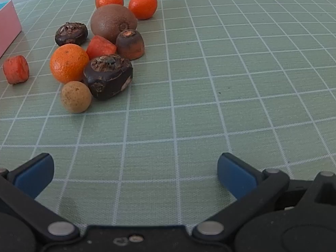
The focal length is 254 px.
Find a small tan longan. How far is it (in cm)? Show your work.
Position in the image: (75, 97)
Opposite edges: (68, 82), (83, 112)
Size in the image = sqrt((83 - 68)^2 + (112 - 82)^2) = 34 px
True size ≈ 2.7 cm
Depth = focal length * true size / size in the image = 254 * 2.7 / 34 = 20.2 cm
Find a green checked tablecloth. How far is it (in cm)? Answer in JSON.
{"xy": [261, 69], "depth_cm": 22.2}
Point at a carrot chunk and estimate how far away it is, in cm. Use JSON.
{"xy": [16, 69], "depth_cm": 25.2}
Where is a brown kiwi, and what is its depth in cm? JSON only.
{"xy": [113, 22], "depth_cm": 26.8}
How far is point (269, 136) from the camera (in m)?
0.17
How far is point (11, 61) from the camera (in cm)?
25.3
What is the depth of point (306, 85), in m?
0.20
